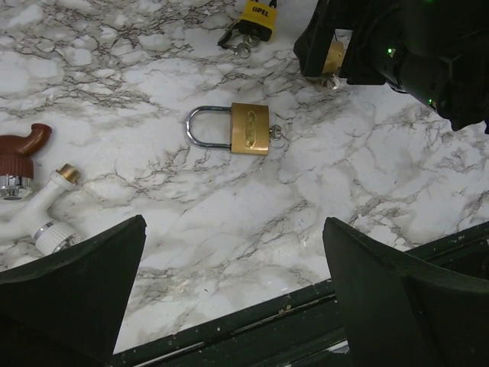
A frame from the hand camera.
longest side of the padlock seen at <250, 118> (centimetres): 11
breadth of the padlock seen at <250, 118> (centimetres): 6
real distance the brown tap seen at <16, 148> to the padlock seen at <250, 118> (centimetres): 27
